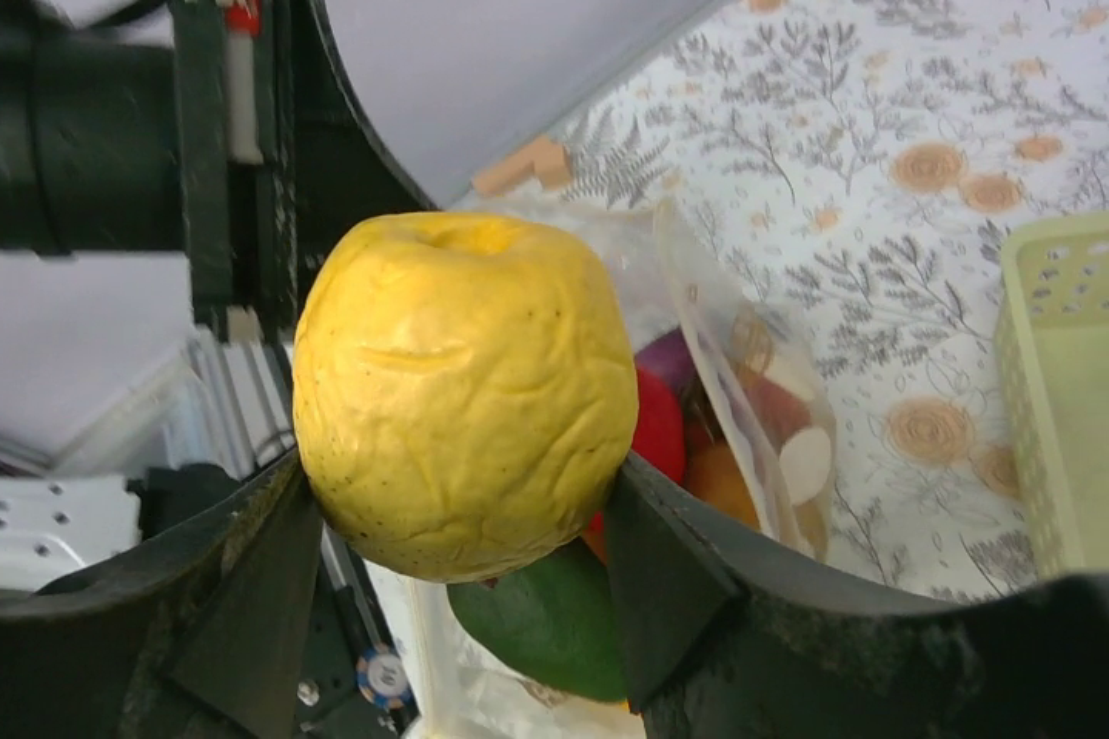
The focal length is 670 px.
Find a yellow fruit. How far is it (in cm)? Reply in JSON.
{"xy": [465, 370], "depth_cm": 10.1}
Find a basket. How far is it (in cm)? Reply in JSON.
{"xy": [1055, 319], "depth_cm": 32.9}
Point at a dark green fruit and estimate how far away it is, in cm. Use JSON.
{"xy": [538, 619], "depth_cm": 23.9}
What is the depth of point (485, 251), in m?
0.12
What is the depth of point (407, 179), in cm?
19.9
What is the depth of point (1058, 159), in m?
0.39
